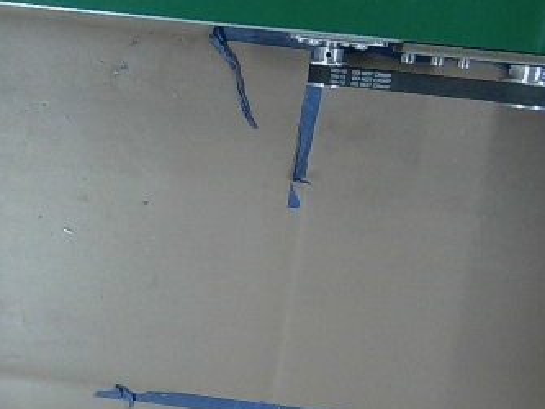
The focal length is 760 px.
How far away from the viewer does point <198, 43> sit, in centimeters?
That's 45.3 centimeters.
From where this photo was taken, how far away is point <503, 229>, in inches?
Point <503, 229> sits about 19.0 inches away.
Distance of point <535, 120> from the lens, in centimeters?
Around 47.0 centimeters.
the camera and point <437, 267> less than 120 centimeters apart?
yes
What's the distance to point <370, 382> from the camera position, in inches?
Looks like 19.7 inches.
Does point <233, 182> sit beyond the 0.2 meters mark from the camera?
yes
